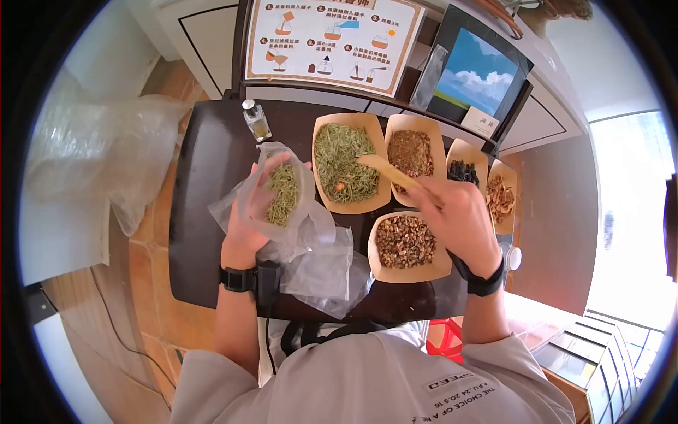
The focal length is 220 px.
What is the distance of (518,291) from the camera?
1283mm

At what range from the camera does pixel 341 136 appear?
1.103ft

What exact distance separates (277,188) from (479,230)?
0.846 ft

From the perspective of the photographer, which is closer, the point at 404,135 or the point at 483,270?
the point at 483,270

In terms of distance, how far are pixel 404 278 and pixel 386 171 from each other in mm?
188

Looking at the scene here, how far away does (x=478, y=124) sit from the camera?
39.7cm

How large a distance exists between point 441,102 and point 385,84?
12.3 centimetres

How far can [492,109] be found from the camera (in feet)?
1.193

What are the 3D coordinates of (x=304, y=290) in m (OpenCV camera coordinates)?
(-0.071, 0.100, 0.337)

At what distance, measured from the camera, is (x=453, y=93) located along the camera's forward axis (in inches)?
13.61

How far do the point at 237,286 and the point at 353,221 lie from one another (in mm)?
233

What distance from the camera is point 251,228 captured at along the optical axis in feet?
0.871

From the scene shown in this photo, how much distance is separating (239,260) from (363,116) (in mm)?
308

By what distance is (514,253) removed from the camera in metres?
0.389

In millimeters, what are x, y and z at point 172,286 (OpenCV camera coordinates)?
(-2191, 722, 1965)

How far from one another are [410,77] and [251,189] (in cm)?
35.6

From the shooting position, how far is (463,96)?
0.349 meters

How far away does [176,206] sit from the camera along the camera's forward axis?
73.07 inches

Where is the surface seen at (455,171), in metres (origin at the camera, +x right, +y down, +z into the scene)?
(0.218, -0.117, 0.394)
